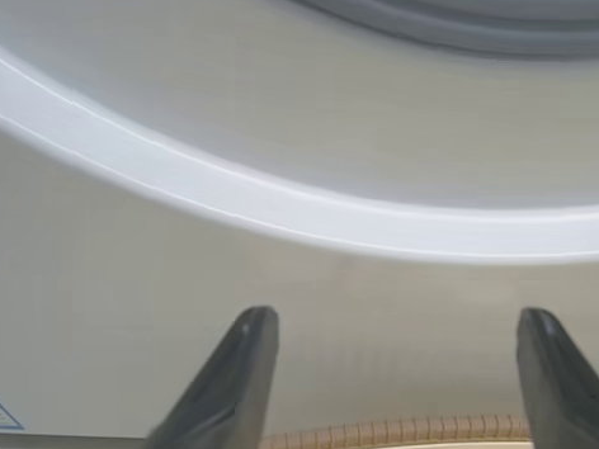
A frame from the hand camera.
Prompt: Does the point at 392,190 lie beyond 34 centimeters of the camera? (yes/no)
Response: no

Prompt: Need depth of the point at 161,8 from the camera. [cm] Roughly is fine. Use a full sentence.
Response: Measured from the camera, the point at 161,8 is 18 centimeters away.

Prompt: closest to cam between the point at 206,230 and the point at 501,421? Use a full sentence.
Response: Comparing the point at 206,230 with the point at 501,421, the nearer to the camera is the point at 206,230.

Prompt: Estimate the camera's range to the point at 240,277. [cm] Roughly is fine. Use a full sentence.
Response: The range from the camera to the point at 240,277 is 25 centimeters.

